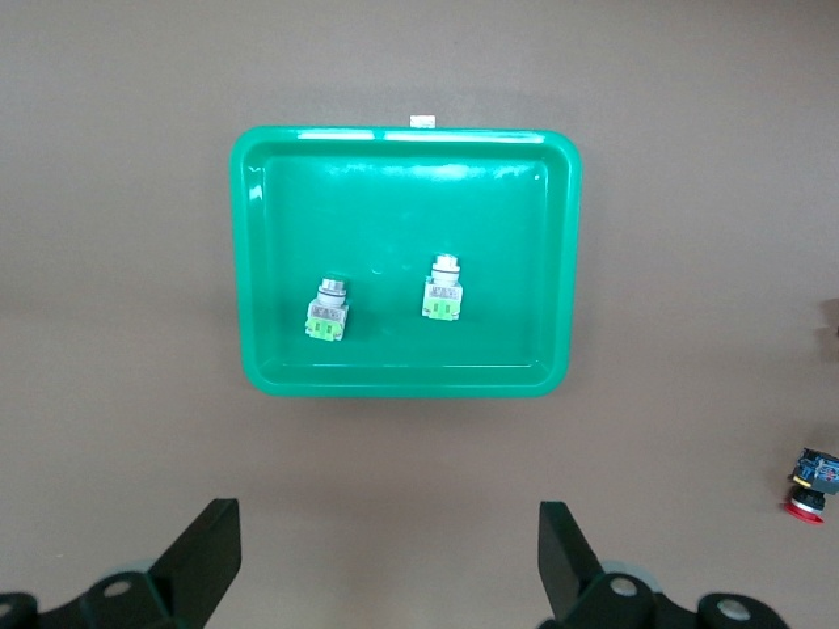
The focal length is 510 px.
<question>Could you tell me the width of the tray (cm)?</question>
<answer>~33.0 cm</answer>
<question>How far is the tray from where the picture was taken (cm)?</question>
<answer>~51.1 cm</answer>
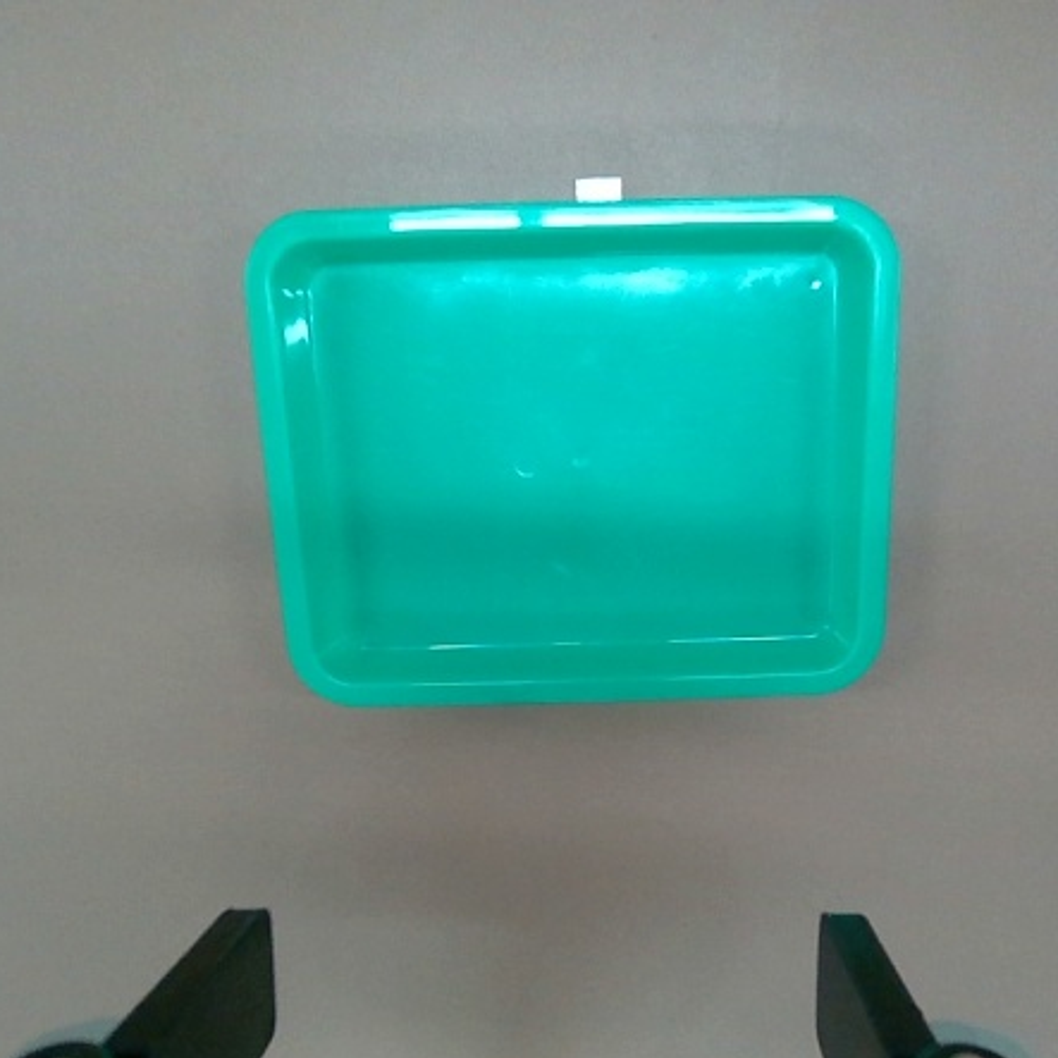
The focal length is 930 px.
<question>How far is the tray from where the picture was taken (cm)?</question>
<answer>~51.5 cm</answer>
